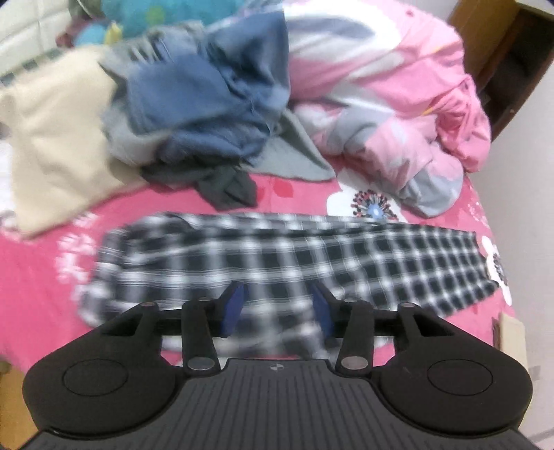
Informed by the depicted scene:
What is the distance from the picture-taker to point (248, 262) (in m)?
0.41

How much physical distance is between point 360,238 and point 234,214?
0.854 feet

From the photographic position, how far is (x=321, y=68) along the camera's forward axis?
1.562 ft

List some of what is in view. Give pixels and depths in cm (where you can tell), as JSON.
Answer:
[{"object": "bed", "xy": [180, 207], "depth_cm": 42.3}, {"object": "big pink quilt", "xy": [398, 103], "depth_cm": 58.1}, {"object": "beige garment", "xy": [58, 138]}, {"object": "checked cloth", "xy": [294, 256], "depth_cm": 44.7}]

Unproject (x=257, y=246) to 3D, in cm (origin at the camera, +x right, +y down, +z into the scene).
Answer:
(-3.4, 3.1, 43.4)

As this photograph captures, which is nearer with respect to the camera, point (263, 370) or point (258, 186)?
point (263, 370)

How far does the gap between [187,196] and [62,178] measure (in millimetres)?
241

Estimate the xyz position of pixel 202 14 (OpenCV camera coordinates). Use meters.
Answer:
(-0.170, -0.478, 0.406)

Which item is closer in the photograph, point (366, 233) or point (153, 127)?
point (153, 127)

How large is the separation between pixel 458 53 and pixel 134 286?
1152 mm

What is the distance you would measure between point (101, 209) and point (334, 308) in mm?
432

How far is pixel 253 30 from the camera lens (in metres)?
0.35

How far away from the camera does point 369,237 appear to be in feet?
1.70

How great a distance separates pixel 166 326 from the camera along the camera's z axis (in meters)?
0.08

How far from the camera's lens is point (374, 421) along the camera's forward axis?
4.1cm

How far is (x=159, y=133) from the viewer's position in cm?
34.4

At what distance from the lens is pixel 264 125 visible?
48.3 centimetres

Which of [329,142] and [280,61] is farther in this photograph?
[329,142]
